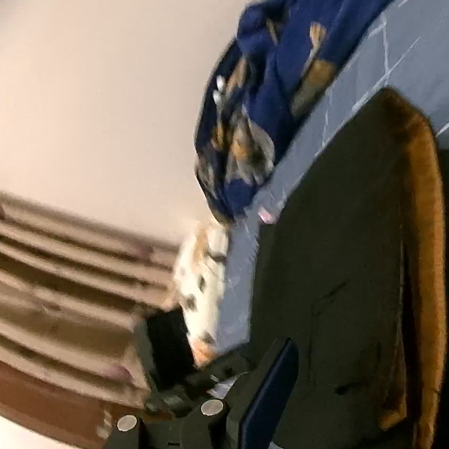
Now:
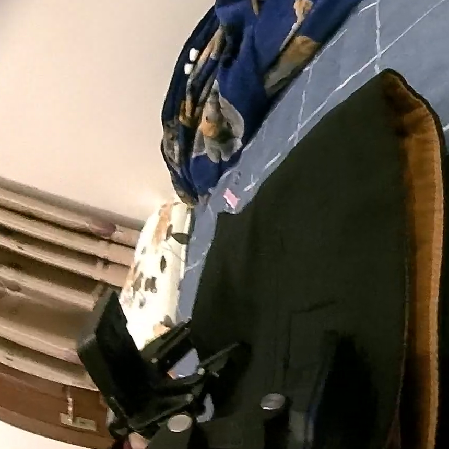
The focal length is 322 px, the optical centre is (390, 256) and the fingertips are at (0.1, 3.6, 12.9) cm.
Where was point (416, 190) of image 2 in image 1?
[419, 185]
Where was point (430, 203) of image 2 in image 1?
[431, 193]
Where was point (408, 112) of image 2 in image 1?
[407, 120]
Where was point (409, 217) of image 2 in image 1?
[412, 208]
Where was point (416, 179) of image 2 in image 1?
[419, 176]
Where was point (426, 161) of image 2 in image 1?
[425, 159]
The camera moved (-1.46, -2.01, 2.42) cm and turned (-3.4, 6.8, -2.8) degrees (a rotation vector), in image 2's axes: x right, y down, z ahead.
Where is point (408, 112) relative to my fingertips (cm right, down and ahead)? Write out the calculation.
Same point in image 1: (407, 120)
Lens distortion: large, but it mostly cancels out here
With the camera's turn undone = (407, 120) rotated by (3.4, -6.8, 2.8) degrees = (376, 97)
Disparity in x = 376 − 408 = -32 px
Pixels from centre = 376 − 390 = -14 px
Depth = (focal length × move right − pixels from centre × move ahead) ÷ disparity = (322 × (-1.46) − (-14) × 2.42) ÷ (-32) = (-470.12 − (-33.88)) ÷ (-32) = -436.24 ÷ (-32) = 13.6 cm
Right of the camera ≈ 0.8 cm
Down from the camera ≈ -6.6 cm
Offset = (right, down, depth) − fingertips = (0.8, -6.6, 13.6) − (0.1, 3.6, 12.9) = (0.7, -10.2, 0.7) cm
Between the fingers? no
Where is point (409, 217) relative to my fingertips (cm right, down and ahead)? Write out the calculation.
Same point in image 1: (412, 208)
Lens distortion: small
With the camera's turn undone = (412, 208) rotated by (3.4, -6.8, 2.8) degrees = (377, 189)
Disparity in x = 377 − 409 = -32 px
Pixels from centre = 377 − 390 = -13 px
Depth = (focal length × move right − pixels from centre × move ahead) ÷ disparity = (322 × (-1.46) − (-13) × 2.42) ÷ (-32) = (-470.12 − (-31.46)) ÷ (-32) = -438.66 ÷ (-32) = 13.7 cm
Right of the camera = (x − centre x) × depth ÷ focal length = (409 − 390) × 13.7 ÷ 322 = 0.8 cm
Down from the camera = (y − centre y) × depth ÷ focal length = (217 − 256) × 13.7 ÷ 322 = -1.7 cm
Offset = (right, down, depth) − fingertips = (0.8, -1.7, 13.7) − (0.1, 3.6, 12.9) = (0.7, -5.3, 0.8) cm
Between the fingers? no
